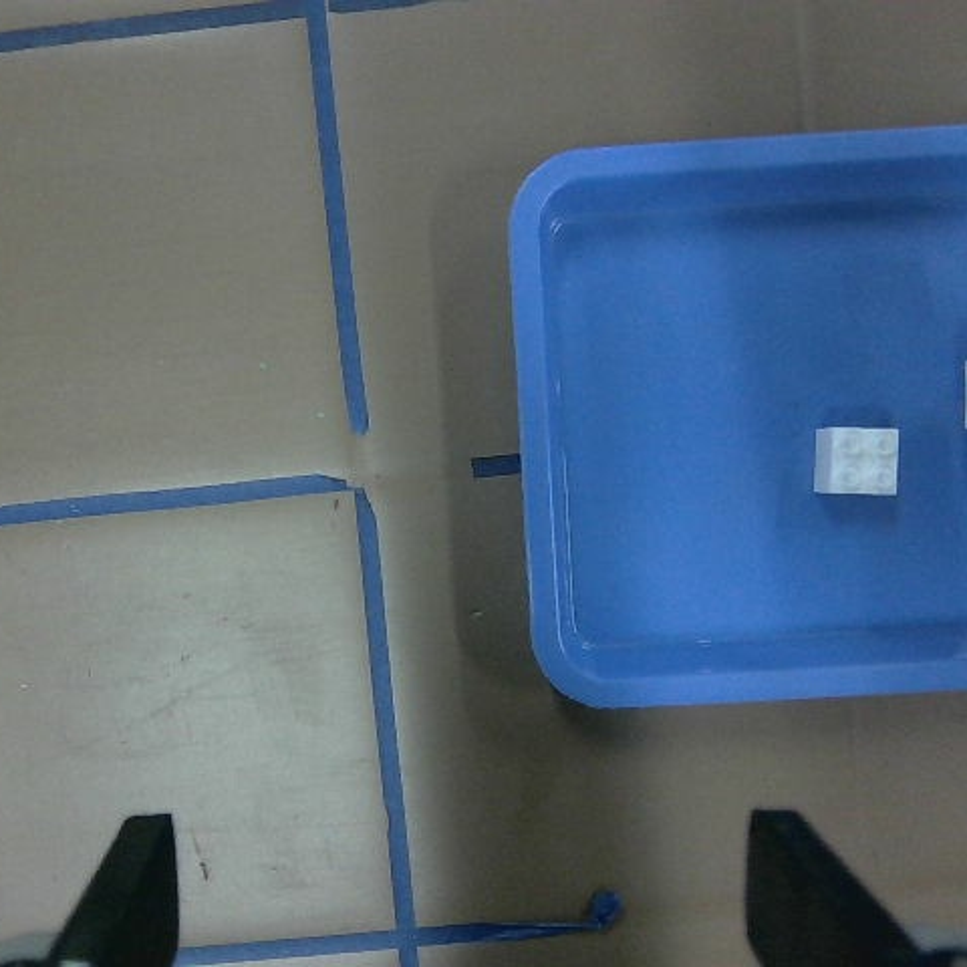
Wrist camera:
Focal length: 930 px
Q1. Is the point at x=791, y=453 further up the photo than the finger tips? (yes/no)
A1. yes

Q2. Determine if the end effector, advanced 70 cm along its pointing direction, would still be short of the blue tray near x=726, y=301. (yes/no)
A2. no

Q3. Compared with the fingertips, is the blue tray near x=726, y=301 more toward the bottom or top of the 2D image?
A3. top

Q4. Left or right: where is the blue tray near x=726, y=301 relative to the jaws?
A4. right

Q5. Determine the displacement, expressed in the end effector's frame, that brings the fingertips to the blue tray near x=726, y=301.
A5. 15.2 cm to the right; 11.5 cm up; 32.5 cm forward

